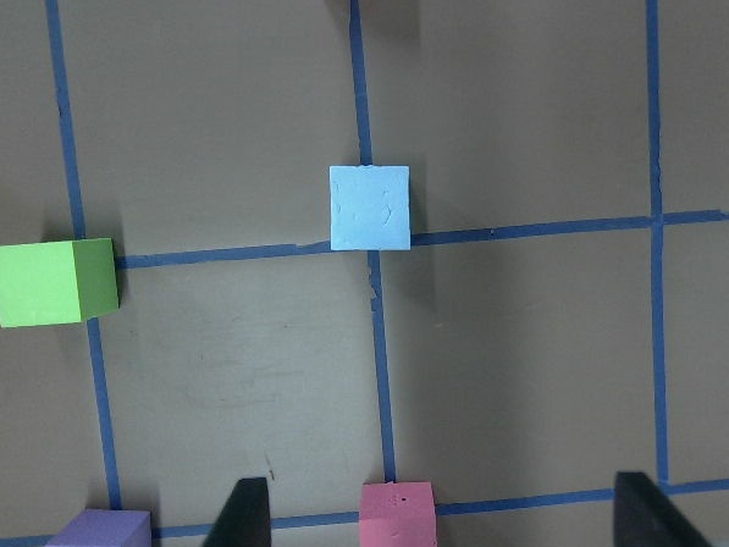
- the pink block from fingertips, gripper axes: left by 11 mm, down by 161 mm, forward by 261 mm
